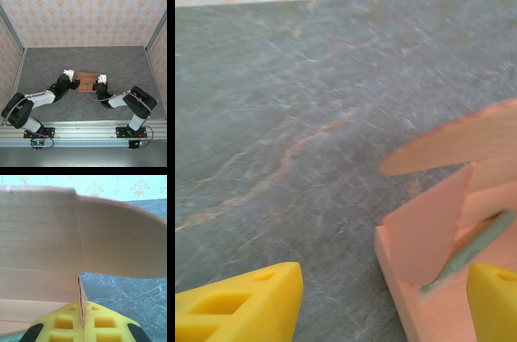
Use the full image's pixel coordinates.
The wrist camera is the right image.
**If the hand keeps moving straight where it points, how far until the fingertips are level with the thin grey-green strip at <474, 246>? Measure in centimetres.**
Close to 9.6 centimetres.

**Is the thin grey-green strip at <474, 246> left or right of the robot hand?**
For the thin grey-green strip at <474, 246>, it's right.

